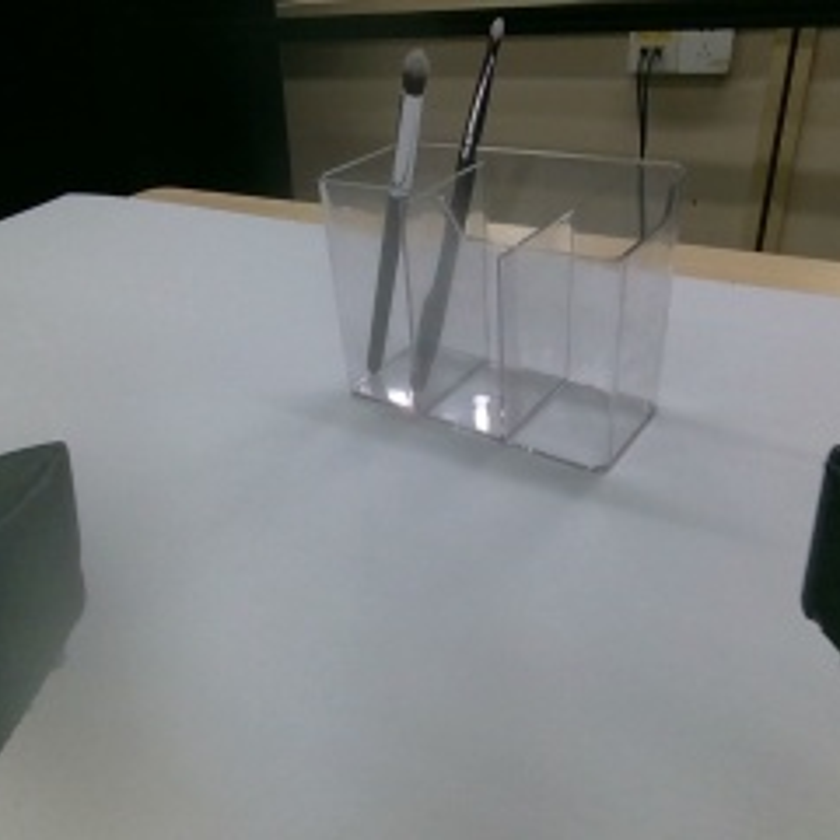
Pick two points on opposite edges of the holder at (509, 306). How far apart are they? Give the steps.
Actual span ≈ 14.1 cm
Edge pixels: (319, 198), (666, 321)
Span in the image = √((666 - 319)² + (321 - 198)²) = 368 px
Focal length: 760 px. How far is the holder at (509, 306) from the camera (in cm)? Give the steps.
Distance = focal length × actual span / span in the image = 760 × 14.1 / 368 = 29.1 cm
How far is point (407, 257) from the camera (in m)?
0.288
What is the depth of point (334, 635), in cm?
23.4
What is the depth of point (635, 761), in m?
0.188
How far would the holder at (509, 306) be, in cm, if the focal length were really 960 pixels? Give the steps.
Distance = focal length × actual span / span in the image = 960 × 14.1 / 368 = 36.8 cm
